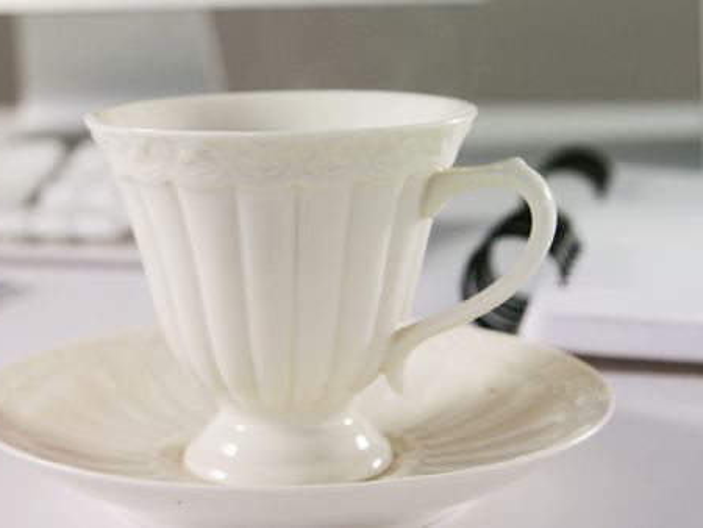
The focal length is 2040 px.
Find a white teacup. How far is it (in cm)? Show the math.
Location: (299, 260)
Opposite edges: (275, 480), (313, 91)
Size in pixels = √((313 - 275)² + (480 - 91)²) = 391 px
Actual size ≈ 8.3 cm
Depth = focal length · actual size / size in pixels = 2040 · 8.3 / 391 = 43.3 cm
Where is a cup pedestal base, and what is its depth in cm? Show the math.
Location: (288, 450)
Opposite edges: (185, 453), (391, 450)
Size in pixels = √((391 - 185)² + (453 - 450)²) = 206 px
Actual size ≈ 4.5 cm
Depth = focal length · actual size / size in pixels = 2040 · 4.5 / 206 = 44.6 cm
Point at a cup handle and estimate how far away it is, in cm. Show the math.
Location: (508, 280)
Opposite edges: (399, 389), (527, 167)
Size in pixels = √((527 - 399)² + (389 - 167)²) = 256 px
Actual size ≈ 5.4 cm
Depth = focal length · actual size / size in pixels = 2040 · 5.4 / 256 = 43.0 cm
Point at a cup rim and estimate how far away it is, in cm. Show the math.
Location: (447, 121)
Opposite edges: (85, 121), (475, 111)
Size in pixels = √((475 - 85)² + (121 - 111)²) = 390 px
Actual size ≈ 8.3 cm
Depth = focal length · actual size / size in pixels = 2040 · 8.3 / 390 = 43.4 cm
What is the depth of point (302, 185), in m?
0.415
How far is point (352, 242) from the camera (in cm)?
42.7
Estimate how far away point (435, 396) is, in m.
0.481
